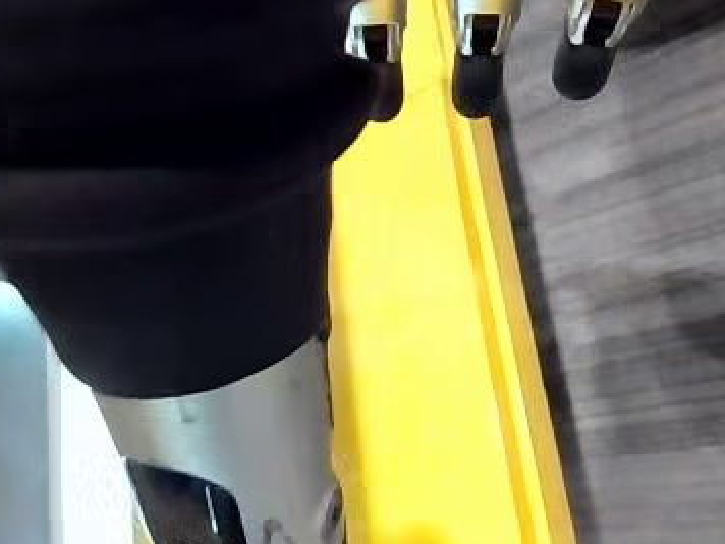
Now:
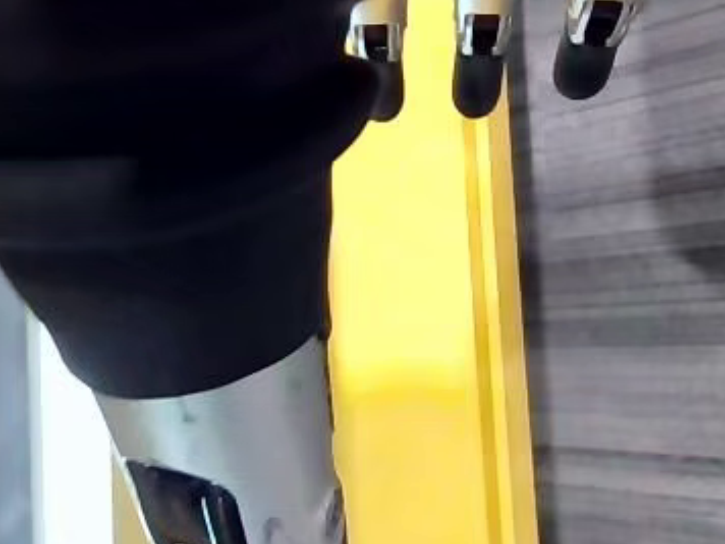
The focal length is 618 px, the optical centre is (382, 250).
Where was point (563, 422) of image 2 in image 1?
[613, 542]
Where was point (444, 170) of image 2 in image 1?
[458, 288]
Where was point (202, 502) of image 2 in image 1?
on the gripper
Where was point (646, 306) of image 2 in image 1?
[682, 406]
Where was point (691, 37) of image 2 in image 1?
[677, 140]
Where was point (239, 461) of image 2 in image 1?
on the gripper
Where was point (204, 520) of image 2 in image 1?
on the gripper
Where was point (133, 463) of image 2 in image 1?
on the gripper
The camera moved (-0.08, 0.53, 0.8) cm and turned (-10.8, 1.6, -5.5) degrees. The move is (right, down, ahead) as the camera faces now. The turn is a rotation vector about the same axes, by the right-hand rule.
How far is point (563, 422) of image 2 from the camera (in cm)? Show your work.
In image 1: (613, 542)
Lens distortion: small
With the camera's turn undone = (613, 542) rotated by (10.8, -1.6, 5.5) degrees = (557, 426)
Disparity in x = 557 - 563 = -6 px, too small to triangulate
Depth by eye ~ 62.8 cm
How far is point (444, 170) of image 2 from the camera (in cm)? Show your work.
In image 1: (458, 288)
Lens distortion: small
With the camera's turn undone = (458, 288) rotated by (10.8, -1.6, 5.5) degrees = (442, 178)
Disparity in y = 178 - 170 = 8 px, too small to triangulate
Depth by eye ~ 46.5 cm
